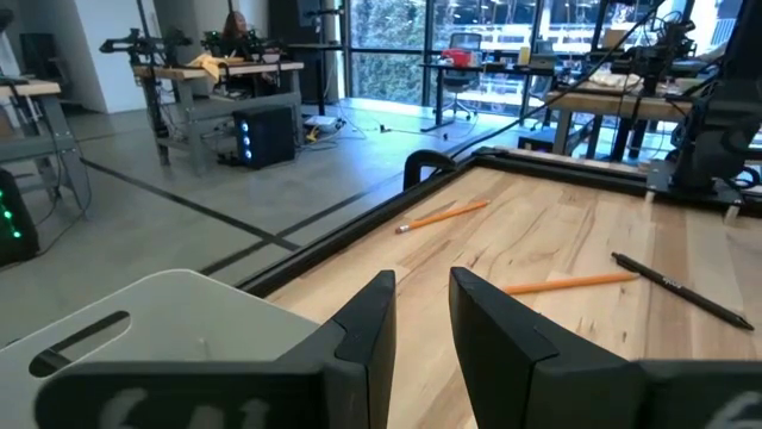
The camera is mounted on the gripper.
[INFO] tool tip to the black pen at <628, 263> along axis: 30.2cm.
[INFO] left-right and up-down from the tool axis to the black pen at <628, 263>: 26.9cm to the right, 14.4cm down.
